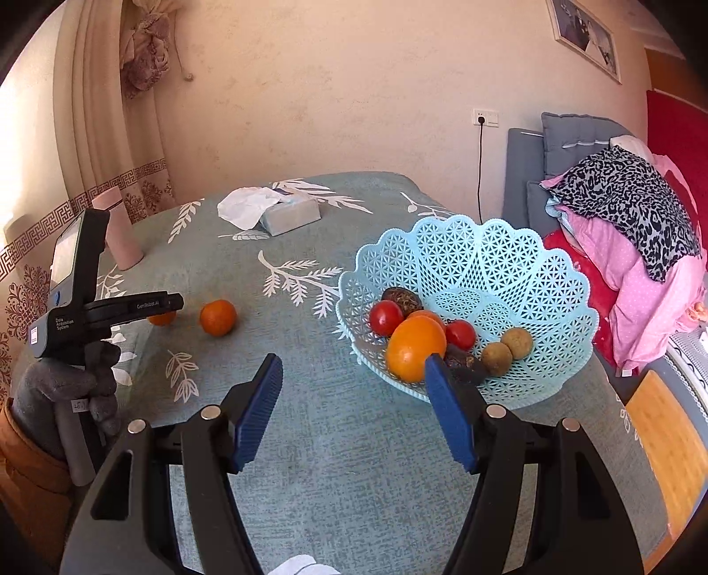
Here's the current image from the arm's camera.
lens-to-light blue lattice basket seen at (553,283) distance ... 0.20 m
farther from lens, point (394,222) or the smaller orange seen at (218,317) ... Point (394,222)
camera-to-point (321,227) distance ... 0.42 m
